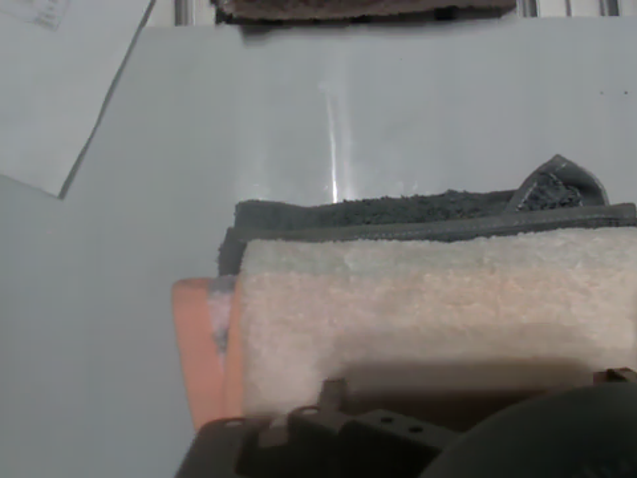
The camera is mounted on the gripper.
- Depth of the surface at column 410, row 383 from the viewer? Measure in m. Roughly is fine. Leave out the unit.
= 0.21
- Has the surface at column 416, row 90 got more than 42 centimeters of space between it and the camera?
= Nope
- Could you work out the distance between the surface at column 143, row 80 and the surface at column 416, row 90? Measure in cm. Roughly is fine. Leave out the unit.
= 14
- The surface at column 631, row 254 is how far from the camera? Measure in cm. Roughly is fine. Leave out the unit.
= 21
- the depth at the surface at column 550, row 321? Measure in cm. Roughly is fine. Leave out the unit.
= 21
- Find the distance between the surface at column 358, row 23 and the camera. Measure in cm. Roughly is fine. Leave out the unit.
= 32
